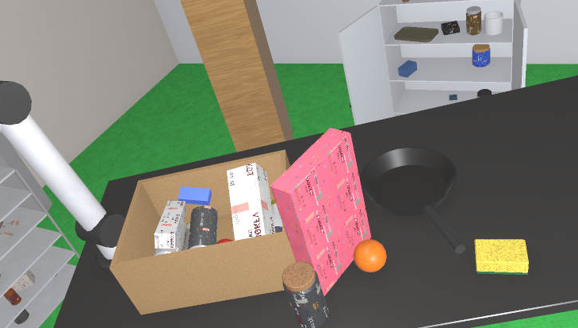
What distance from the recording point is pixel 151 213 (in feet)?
4.402

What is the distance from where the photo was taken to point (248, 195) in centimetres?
115.6

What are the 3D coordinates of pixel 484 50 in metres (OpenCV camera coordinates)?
(0.978, -0.568, 2.558)

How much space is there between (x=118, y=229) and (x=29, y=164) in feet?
0.919

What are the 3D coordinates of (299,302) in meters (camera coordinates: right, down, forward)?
(0.020, 0.274, 1.001)

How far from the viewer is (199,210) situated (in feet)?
4.063

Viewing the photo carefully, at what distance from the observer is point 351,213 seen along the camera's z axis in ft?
3.658

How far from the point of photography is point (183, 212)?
1240mm

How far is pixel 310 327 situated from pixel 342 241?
19.6 cm

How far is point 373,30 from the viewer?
2.513 meters

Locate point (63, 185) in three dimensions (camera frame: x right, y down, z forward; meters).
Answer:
(-0.517, 0.049, 1.151)

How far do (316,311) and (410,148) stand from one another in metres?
0.556

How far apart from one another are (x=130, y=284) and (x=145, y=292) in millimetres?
41

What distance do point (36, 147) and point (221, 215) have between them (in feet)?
1.679

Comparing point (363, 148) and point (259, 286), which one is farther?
point (363, 148)

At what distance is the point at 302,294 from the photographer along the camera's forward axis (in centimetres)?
98.4

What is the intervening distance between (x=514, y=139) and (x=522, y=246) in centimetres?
41.5

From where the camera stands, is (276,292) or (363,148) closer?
(276,292)

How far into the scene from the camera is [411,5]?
2675mm

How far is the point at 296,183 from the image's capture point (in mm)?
944
